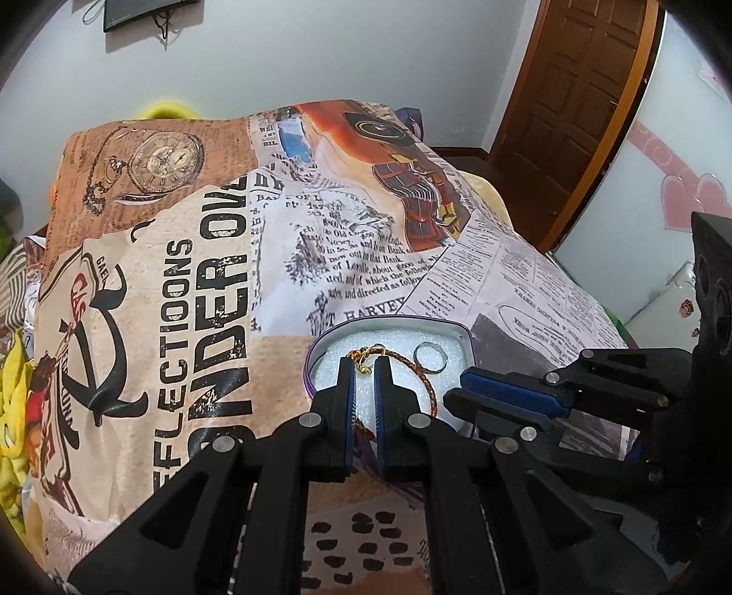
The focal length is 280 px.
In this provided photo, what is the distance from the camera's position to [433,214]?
0.316m

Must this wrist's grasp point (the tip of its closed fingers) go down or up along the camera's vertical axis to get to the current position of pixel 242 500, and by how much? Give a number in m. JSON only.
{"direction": "down", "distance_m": 0.021}

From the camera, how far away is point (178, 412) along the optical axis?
0.126 metres

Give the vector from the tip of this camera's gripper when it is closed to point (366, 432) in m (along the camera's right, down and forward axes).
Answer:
(0.000, 0.032, -0.006)

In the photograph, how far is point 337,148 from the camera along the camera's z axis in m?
0.444

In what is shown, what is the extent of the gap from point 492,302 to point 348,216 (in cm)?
15.1

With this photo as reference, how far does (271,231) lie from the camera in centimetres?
21.3

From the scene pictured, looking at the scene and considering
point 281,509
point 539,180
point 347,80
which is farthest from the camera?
point 539,180

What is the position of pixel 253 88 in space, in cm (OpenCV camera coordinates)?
(-48.6, -88.1, 88.9)

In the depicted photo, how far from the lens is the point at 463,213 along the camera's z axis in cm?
32.1

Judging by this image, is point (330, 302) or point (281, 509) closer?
point (281, 509)

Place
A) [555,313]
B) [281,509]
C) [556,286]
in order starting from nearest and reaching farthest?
[281,509] < [555,313] < [556,286]

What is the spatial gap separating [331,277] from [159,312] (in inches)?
5.14

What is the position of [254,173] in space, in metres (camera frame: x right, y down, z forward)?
(-0.121, -0.131, 0.265)

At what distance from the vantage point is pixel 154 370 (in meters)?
0.140

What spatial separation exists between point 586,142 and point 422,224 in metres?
1.675

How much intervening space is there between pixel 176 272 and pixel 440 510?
0.219 m

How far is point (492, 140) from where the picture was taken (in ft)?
5.709

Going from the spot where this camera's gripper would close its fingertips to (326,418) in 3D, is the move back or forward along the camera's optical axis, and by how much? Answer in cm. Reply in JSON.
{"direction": "back", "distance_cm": 4.8}

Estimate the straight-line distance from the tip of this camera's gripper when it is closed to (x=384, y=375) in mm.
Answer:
23

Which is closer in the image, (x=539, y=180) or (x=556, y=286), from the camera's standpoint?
(x=556, y=286)

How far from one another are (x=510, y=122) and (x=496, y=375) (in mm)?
2113

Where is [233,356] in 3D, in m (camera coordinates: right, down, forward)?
(-0.077, 0.036, 0.147)

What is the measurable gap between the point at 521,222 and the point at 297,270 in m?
1.617

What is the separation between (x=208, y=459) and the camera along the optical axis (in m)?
0.056

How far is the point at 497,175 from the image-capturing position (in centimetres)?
176.2

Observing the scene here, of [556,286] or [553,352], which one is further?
[556,286]
